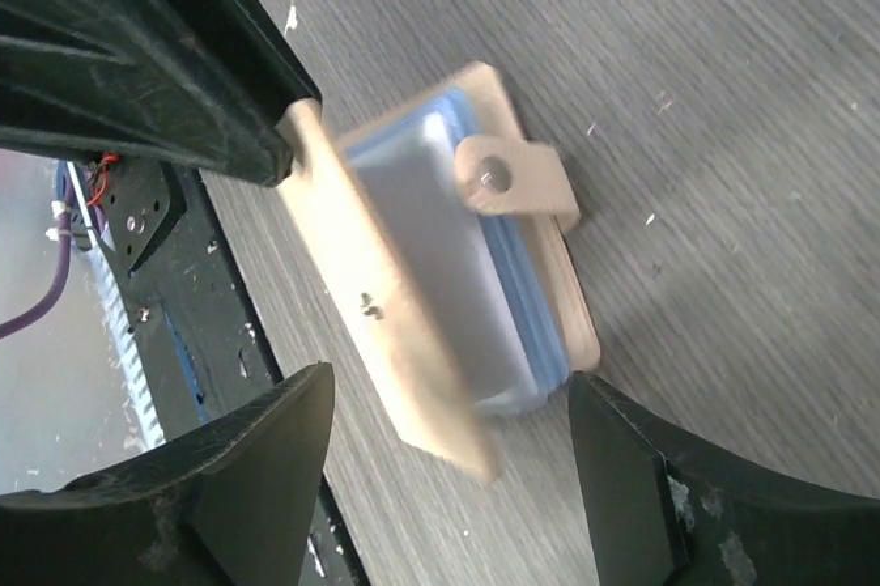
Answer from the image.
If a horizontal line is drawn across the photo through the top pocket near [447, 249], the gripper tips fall below it.
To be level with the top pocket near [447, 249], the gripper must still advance 3.8 centimetres.
